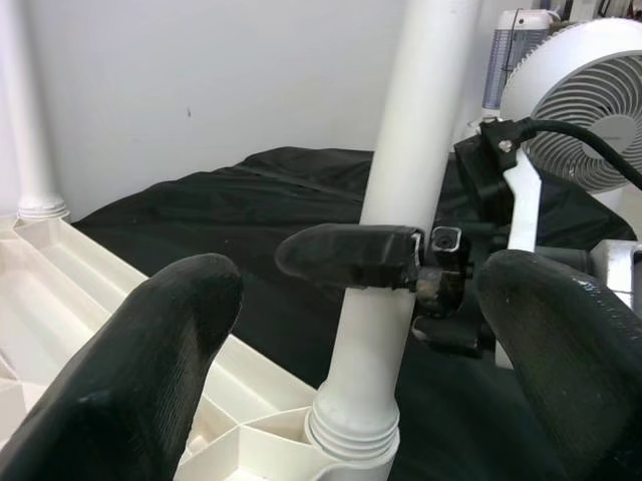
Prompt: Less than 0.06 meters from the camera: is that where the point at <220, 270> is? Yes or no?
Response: no

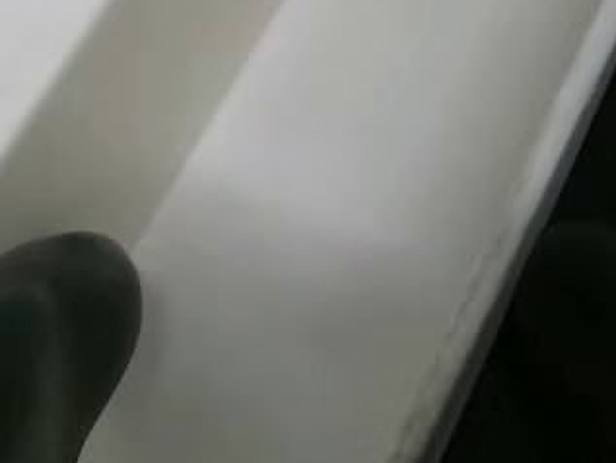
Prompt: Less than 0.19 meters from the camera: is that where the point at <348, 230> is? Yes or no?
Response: yes

